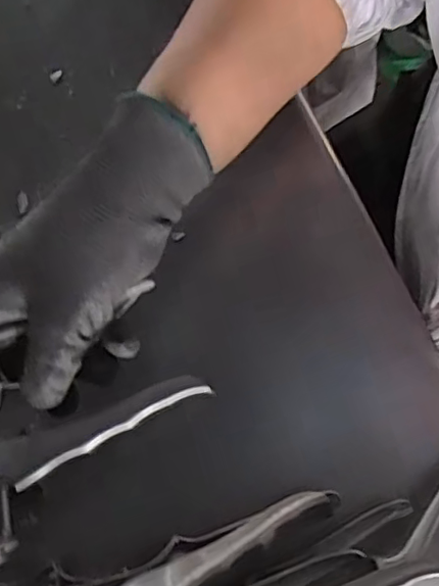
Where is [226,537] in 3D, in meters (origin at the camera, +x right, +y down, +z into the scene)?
(0.003, 0.131, 0.311)

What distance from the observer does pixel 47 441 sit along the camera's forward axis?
292mm

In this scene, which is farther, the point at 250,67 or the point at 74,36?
the point at 74,36

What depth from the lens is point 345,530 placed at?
0.323 metres

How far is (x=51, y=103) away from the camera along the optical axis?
0.408 m

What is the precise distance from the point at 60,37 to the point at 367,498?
0.359m

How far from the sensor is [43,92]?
1.336 ft

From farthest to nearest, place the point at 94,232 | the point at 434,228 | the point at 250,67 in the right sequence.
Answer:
the point at 434,228 → the point at 250,67 → the point at 94,232

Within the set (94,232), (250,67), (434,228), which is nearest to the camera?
(94,232)

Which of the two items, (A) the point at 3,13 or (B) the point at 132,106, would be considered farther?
(A) the point at 3,13

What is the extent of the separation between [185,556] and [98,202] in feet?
0.606

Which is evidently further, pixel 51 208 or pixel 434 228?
pixel 434 228

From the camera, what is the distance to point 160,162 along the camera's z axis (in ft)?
0.900

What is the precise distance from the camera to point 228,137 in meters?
0.303

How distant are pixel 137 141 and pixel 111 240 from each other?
0.046 metres

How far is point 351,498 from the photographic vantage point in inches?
14.10

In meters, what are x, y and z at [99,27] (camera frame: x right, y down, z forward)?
(-0.081, -0.179, 0.420)

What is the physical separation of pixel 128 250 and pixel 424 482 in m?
0.227

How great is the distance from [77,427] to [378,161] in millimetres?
348

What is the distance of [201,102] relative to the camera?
285mm

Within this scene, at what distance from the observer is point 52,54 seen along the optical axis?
41.0 centimetres

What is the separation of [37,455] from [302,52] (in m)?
0.238

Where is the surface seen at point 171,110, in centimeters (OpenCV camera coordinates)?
(-2.2, -8.1, 27.6)
